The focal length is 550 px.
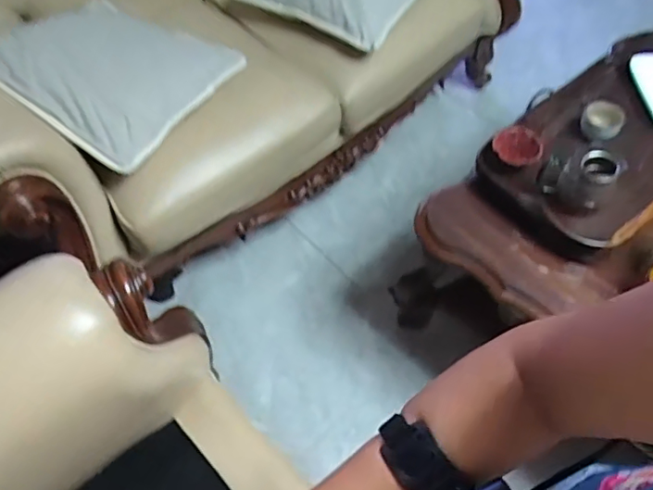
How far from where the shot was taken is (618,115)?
1.10m

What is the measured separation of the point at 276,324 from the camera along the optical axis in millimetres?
1501

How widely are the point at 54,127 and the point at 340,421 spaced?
3.100 feet

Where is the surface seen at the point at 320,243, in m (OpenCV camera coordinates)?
(-0.021, -0.006, 1.708)

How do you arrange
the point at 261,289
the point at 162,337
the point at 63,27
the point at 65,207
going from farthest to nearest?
the point at 261,289 → the point at 63,27 → the point at 65,207 → the point at 162,337

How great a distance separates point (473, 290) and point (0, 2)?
133.8cm

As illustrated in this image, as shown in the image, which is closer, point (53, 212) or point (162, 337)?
point (162, 337)

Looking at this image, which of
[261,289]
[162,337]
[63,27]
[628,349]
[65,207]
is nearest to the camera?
[628,349]

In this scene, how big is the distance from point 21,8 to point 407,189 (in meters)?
1.22

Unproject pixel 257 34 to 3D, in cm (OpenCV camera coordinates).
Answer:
(-18.7, -56.4, 145.3)

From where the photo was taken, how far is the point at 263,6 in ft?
4.66

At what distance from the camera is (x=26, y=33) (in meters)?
1.20

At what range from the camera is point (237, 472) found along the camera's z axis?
39.39 inches

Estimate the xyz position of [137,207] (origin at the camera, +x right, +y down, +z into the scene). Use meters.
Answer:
(-0.445, -0.089, 1.271)

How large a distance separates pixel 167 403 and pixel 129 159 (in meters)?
0.49

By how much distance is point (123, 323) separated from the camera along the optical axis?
2.894ft

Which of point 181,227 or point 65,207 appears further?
point 181,227

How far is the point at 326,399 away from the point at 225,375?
26.8 centimetres

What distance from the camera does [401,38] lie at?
1426 mm

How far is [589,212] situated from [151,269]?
3.451 feet

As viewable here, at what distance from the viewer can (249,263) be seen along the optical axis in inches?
62.11

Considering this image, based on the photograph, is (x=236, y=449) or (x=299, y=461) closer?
(x=236, y=449)

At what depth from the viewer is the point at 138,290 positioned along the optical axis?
2.978ft
